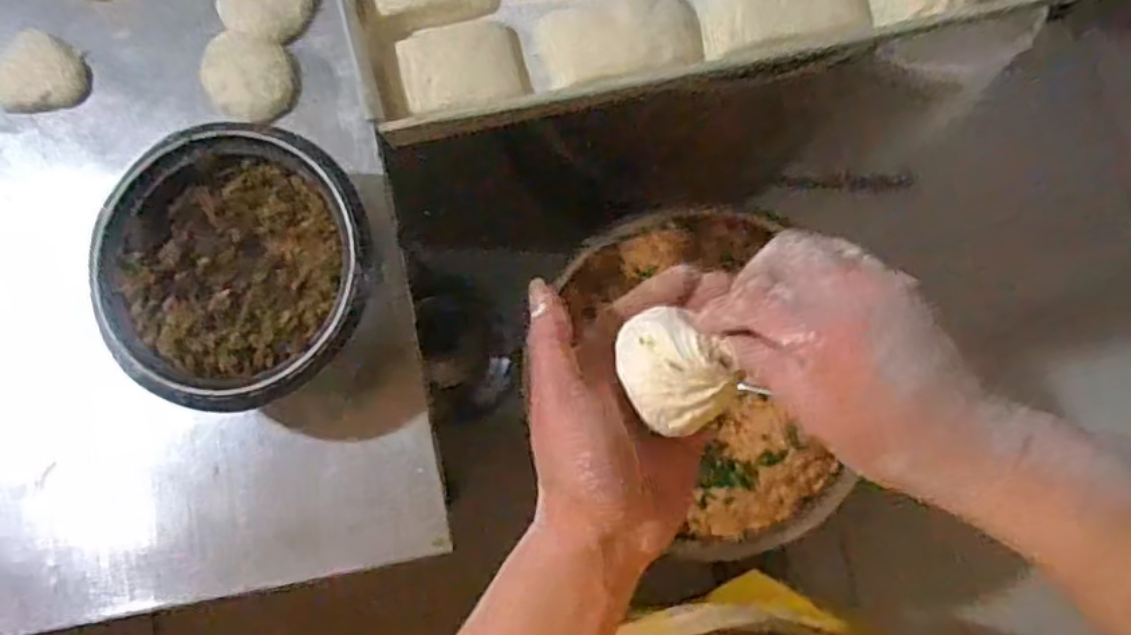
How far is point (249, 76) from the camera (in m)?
0.615
